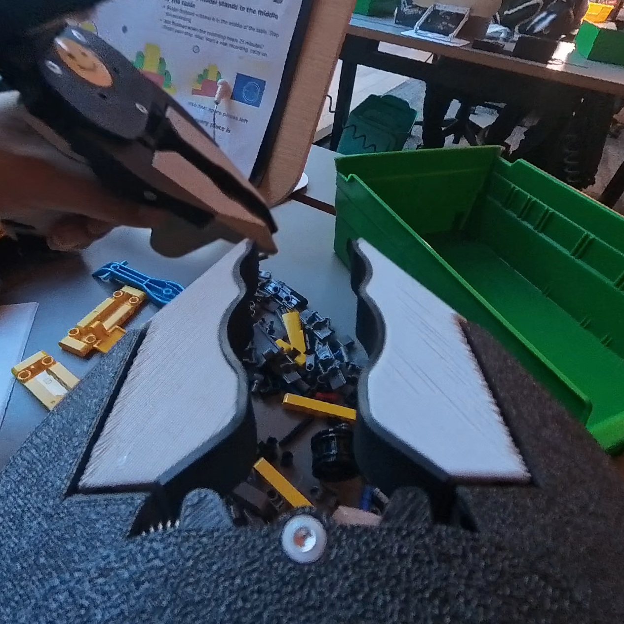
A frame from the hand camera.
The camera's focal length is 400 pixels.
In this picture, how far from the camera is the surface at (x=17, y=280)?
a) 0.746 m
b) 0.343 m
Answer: b
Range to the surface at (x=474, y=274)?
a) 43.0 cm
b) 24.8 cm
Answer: a
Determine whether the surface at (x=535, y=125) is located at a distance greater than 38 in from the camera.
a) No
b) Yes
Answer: b
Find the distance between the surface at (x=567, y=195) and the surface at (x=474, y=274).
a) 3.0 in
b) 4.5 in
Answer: b
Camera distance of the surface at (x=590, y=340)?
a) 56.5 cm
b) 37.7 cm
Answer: b
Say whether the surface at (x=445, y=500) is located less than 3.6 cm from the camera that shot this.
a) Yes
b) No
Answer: b
